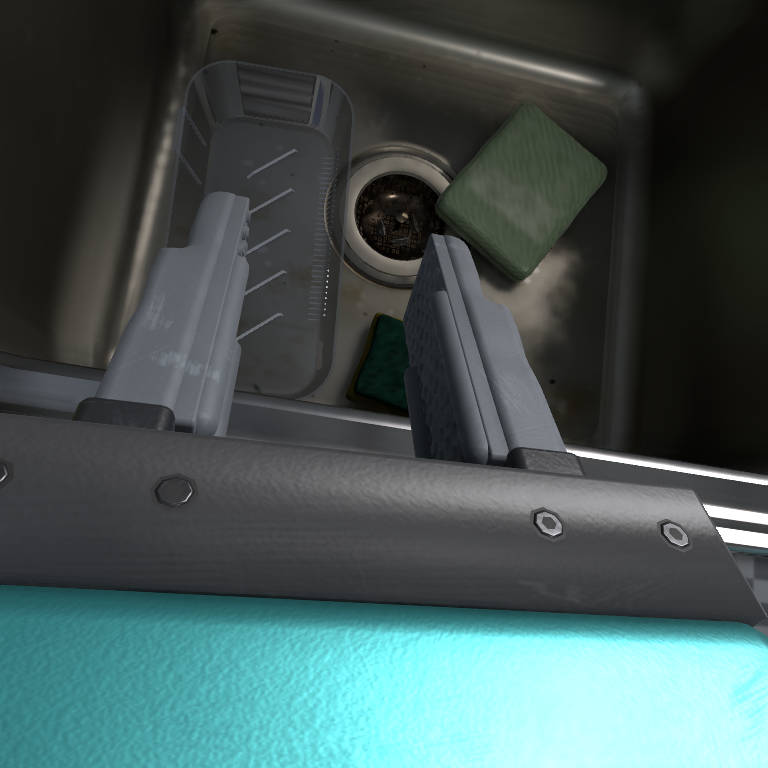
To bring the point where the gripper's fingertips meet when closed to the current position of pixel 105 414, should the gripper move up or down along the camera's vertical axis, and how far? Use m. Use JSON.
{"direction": "down", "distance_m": 0.036}

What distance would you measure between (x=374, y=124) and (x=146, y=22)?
16.5cm

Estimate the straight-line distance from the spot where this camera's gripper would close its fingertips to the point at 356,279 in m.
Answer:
0.27

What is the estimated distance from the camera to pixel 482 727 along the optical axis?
0.05 m

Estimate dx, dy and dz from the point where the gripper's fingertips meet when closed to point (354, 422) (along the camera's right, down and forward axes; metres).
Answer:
(0.003, 0.046, 0.058)

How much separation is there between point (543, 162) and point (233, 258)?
36.8 cm

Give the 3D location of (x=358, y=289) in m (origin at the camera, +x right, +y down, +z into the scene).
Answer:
(-0.019, -0.069, 0.413)

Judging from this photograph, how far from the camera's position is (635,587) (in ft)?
0.21

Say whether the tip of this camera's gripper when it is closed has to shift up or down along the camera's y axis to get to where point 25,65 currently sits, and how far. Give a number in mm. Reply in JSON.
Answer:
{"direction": "up", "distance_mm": 105}

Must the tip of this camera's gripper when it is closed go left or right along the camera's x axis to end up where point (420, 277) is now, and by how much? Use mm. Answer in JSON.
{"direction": "right", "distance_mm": 23}

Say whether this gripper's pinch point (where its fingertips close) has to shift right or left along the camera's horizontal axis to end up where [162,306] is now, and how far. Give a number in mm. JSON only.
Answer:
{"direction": "left", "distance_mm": 24}

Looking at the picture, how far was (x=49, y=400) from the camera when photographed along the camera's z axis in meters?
0.19

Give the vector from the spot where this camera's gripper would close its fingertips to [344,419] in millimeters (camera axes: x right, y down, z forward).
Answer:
(-1, 45, 58)

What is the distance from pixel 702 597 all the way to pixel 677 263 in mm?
393

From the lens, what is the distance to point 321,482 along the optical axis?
65 millimetres

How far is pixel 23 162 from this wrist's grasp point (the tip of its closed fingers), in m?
0.19

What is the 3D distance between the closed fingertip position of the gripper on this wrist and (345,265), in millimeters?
271

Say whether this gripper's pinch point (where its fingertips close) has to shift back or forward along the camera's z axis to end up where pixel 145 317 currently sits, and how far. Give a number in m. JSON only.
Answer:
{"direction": "back", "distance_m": 0.056}

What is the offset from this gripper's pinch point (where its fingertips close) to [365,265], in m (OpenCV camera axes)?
(0.000, -0.056, 0.269)

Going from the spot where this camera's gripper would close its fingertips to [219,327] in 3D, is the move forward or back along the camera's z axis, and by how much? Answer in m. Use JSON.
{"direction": "back", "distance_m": 0.052}
